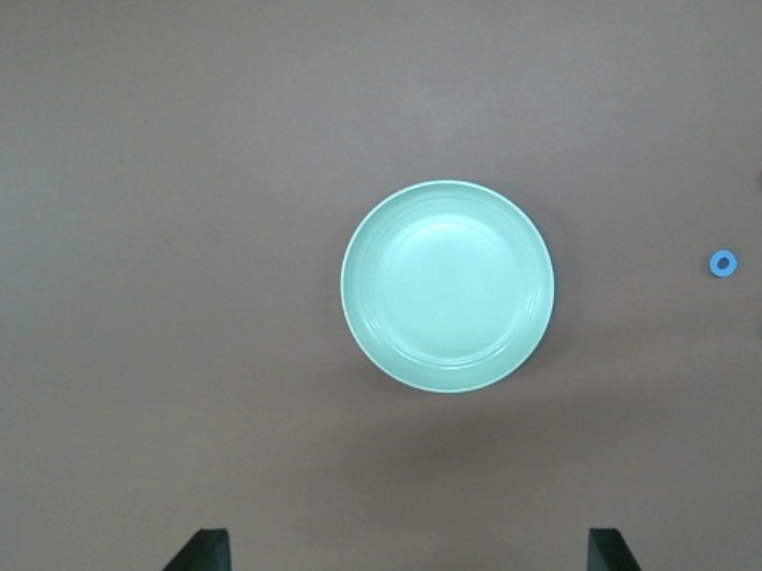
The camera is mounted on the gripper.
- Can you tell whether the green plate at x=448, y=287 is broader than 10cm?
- yes
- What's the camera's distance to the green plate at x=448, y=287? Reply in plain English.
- The distance between the lens and the green plate at x=448, y=287 is 58.0cm.
